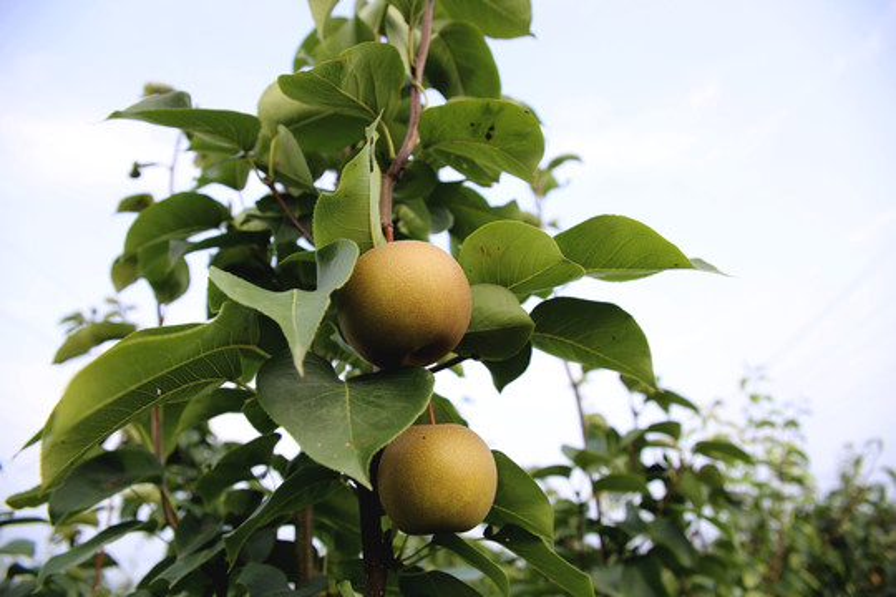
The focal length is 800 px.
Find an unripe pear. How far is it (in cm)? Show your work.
Location: (405, 304)
Opposite edges: (342, 334), (465, 277)
Apparent size = sqrt((465 - 342)^2 + (334 - 277)^2) = 136 px
Real size: about 8.0 cm
Depth = focal length * real size / apparent size = 800 * 8.0 / 136 = 47.1 cm
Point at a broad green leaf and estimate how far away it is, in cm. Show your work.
Location: (141, 382)
Opposite edges: (42, 445), (251, 315)
Apparent size = sqrt((251 - 42)^2 + (445 - 315)^2) = 246 px
Real size: about 13.4 cm
Depth = focal length * real size / apparent size = 800 * 13.4 / 246 = 43.6 cm
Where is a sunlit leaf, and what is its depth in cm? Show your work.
Location: (342, 410)
Opposite edges: (259, 400), (422, 412)
Apparent size = sqrt((422 - 259)^2 + (412 - 400)^2) = 163 px
Real size: about 8.6 cm
Depth = focal length * real size / apparent size = 800 * 8.6 / 163 = 42.2 cm
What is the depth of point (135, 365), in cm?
41.9
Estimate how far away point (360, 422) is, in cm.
41.4
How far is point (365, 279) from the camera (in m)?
0.469
